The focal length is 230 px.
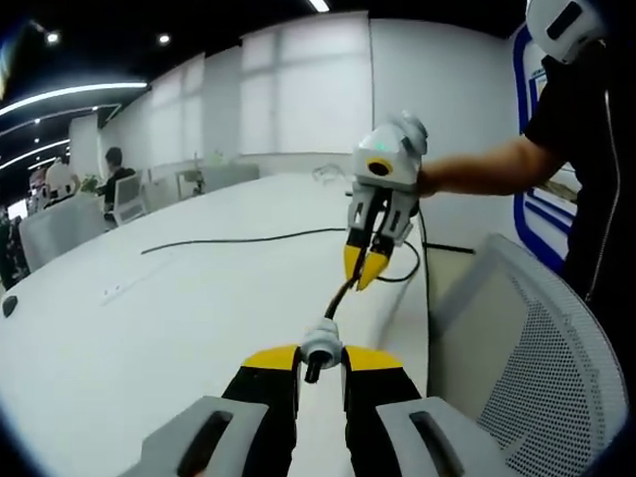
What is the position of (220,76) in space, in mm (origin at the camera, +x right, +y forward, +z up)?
(-1326, 2362, 2209)

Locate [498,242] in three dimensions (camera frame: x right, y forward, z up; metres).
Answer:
(0.237, 0.235, -0.003)

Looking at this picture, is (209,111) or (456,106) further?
(209,111)

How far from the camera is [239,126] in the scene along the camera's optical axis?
2549mm

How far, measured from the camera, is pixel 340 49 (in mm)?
1868

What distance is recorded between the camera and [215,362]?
25.0 centimetres

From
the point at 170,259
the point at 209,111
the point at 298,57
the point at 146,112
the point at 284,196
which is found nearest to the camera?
the point at 170,259

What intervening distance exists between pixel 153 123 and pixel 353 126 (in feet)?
11.566

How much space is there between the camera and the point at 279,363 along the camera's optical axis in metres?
0.089

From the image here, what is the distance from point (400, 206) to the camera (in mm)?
259

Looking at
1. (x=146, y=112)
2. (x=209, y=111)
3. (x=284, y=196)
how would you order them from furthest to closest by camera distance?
(x=146, y=112), (x=209, y=111), (x=284, y=196)

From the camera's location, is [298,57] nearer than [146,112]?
Yes

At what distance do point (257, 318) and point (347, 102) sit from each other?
236.9 cm

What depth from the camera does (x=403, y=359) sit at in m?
0.257

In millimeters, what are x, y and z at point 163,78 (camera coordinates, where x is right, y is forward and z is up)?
(-2703, 2620, 2821)

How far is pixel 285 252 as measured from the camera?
56.7 centimetres

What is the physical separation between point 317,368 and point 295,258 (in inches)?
17.09

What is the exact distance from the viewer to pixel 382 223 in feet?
0.868

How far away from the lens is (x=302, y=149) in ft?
7.998

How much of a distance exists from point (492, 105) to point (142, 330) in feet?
9.253

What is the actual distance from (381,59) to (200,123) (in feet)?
8.184

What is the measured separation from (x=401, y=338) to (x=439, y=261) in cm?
206.4

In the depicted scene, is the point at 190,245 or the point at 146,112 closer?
the point at 190,245
